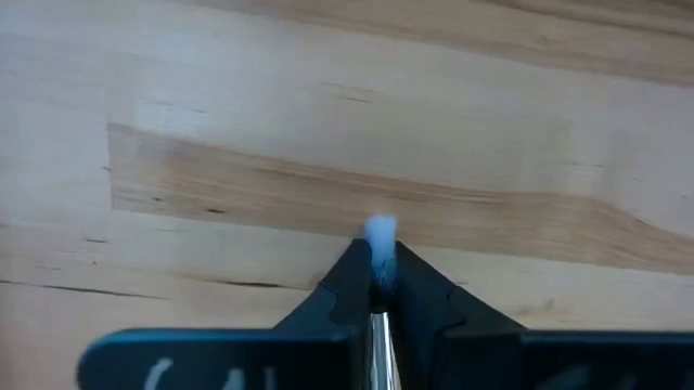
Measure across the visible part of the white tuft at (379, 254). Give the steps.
Actual size ≈ 2.0 cm
Edge pixels: (378, 287), (381, 215)
Size in pixels = √((381 - 378)² + (287 - 215)²) = 72 px
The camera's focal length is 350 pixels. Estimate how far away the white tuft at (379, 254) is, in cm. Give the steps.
Distance = focal length · actual size / size in pixels = 350 · 2.0 / 72 = 9.7 cm
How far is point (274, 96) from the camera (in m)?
0.086
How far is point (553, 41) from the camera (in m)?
0.086
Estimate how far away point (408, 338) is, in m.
0.076
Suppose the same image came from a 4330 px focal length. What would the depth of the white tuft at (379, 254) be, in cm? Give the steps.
Distance = focal length · actual size / size in pixels = 4330 · 2.0 / 72 = 120.3 cm
